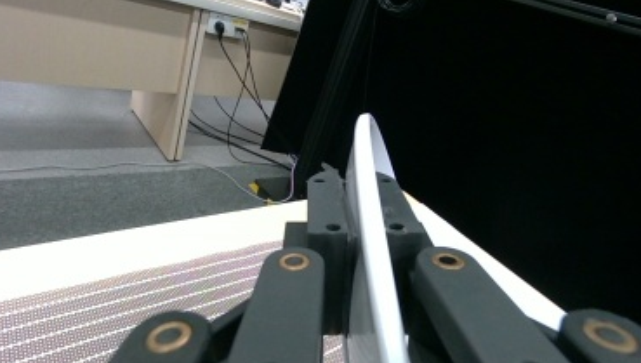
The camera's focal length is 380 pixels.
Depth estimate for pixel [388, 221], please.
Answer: 84 millimeters.
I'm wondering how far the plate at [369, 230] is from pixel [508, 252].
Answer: 1221 millimeters.
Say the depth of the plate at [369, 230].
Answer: 79 millimeters.
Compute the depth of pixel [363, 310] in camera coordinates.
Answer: 74 millimeters.
